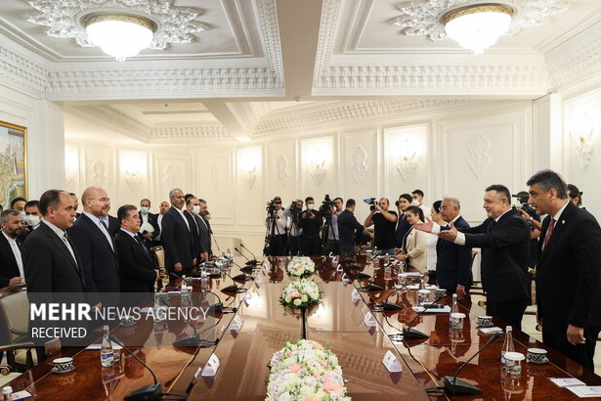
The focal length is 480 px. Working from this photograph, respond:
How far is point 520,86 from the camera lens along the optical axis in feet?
20.5

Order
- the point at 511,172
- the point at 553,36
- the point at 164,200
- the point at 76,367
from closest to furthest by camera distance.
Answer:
the point at 76,367
the point at 553,36
the point at 511,172
the point at 164,200

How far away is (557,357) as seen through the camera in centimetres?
220

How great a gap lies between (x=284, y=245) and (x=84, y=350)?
6449mm

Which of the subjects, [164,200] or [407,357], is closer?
[407,357]

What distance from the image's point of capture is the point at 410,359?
7.08ft

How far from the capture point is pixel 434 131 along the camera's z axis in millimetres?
7971

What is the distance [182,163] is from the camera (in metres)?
12.0

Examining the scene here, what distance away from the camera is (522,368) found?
206 cm

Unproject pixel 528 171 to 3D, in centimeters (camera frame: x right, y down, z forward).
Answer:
(324, -41, 683)

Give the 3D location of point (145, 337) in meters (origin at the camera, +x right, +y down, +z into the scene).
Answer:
(-0.82, 0.73, 2.55)

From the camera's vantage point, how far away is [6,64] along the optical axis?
5271 millimetres

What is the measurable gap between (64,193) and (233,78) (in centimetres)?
361

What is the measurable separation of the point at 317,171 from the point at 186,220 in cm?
439

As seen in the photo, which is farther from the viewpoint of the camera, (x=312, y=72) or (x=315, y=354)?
(x=312, y=72)

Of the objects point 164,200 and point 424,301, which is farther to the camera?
point 164,200

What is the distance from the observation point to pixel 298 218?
8.27 meters

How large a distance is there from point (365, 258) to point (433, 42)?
104 inches

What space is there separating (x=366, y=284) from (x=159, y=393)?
255 cm

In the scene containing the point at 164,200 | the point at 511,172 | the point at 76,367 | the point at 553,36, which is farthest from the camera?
the point at 164,200

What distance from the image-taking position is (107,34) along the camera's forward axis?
4.35m

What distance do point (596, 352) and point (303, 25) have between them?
383 centimetres

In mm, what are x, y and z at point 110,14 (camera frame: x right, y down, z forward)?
(-1741, -1709, 4418)
